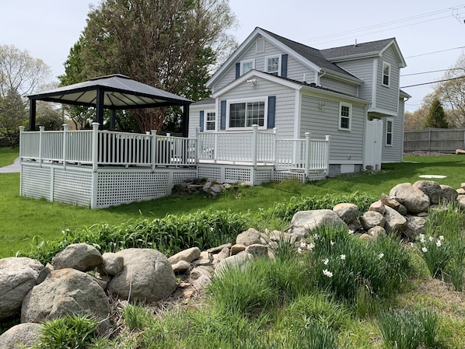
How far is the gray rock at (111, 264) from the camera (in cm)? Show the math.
Opposite edges: (98, 266), (123, 266)
Real span ≈ 21.3 cm
Apparent span = 123 - 98 = 25 px
Focal length ≈ 400 px
Distance = focal length * real span / apparent span = 400 * 21.3 / 25 = 340.8 cm
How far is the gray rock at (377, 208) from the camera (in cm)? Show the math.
Opposite edges: (368, 208), (384, 208)
Real span ≈ 24.1 cm
Apparent span = 384 - 368 = 16 px
Distance = focal length * real span / apparent span = 400 * 24.1 / 16 = 602.5 cm
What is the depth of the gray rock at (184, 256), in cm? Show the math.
Opposite edges: (169, 262), (201, 251)
Real span ≈ 35.0 cm
Apparent span = sqrt((201 - 169)^2 + (262 - 251)^2) = 34 px
Distance = focal length * real span / apparent span = 400 * 35.0 / 34 = 411.8 cm
